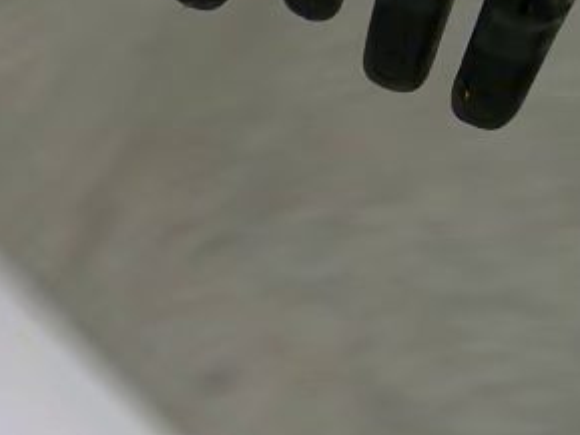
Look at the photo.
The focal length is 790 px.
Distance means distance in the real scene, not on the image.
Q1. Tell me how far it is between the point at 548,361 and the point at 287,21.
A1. About 337 mm.

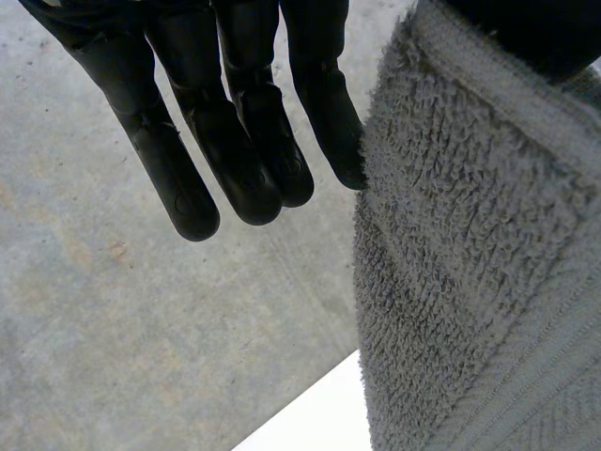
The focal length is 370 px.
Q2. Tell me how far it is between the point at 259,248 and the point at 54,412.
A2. About 423 mm.

